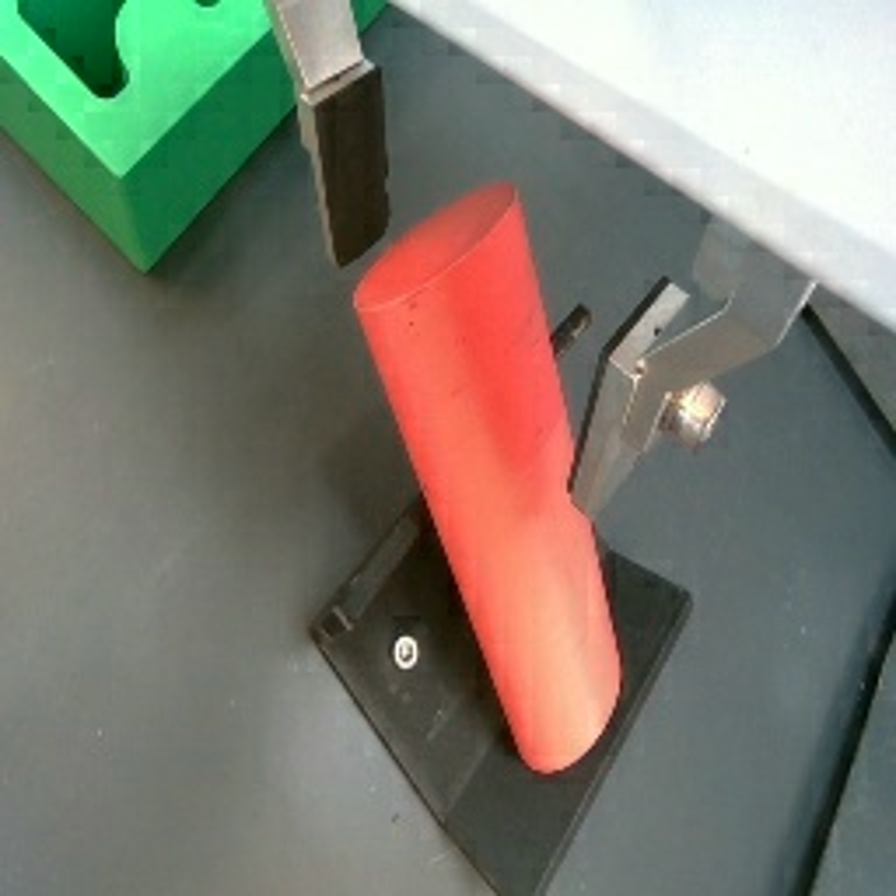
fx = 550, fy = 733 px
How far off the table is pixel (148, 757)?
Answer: 0.0 cm
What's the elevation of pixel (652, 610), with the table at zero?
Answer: 3.0 cm
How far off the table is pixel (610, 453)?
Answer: 13.0 cm
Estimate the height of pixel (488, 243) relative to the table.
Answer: 12.1 cm
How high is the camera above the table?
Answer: 22.6 cm
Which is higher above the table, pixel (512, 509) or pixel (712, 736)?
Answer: Pixel (512, 509)
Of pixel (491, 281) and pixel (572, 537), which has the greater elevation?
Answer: Pixel (491, 281)
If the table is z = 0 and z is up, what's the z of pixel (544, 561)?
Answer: 7.7 cm
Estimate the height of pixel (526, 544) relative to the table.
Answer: 8.1 cm
